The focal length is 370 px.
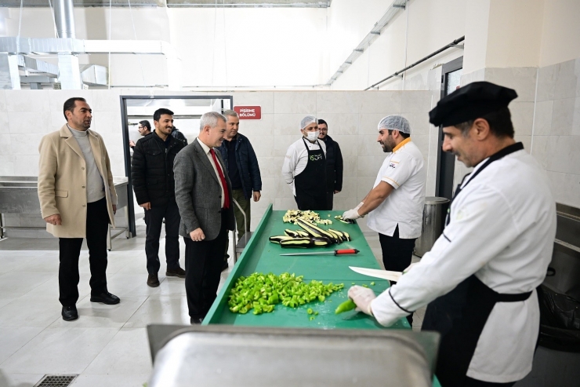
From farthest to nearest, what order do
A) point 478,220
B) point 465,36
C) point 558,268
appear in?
point 465,36
point 558,268
point 478,220

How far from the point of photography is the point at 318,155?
421 centimetres

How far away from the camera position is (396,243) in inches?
103

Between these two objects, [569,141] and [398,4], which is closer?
[569,141]

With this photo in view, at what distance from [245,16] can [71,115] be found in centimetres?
787

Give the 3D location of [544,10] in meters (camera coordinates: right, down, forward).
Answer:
(2.03, -1.46, 2.97)

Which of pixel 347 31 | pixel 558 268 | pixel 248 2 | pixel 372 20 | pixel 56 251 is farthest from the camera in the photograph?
pixel 248 2

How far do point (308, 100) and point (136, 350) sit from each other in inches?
149

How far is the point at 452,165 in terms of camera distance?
4.34 meters

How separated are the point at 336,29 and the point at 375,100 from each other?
14.1ft

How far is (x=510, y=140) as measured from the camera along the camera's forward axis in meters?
1.20

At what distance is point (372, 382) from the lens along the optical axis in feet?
1.98

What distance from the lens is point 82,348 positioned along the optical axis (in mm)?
2695

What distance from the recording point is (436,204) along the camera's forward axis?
420 centimetres

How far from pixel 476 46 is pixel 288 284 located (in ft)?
9.04

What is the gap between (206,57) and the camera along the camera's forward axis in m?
9.90

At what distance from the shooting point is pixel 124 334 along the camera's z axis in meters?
2.89

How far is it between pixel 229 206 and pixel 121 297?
1.54 m

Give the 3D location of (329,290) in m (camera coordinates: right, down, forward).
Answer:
(0.19, 0.46, 1.77)

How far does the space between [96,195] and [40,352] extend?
1.21 m

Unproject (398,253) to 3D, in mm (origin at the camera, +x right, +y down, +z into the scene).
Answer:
(773, 424, 2648)

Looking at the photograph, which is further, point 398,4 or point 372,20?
point 372,20
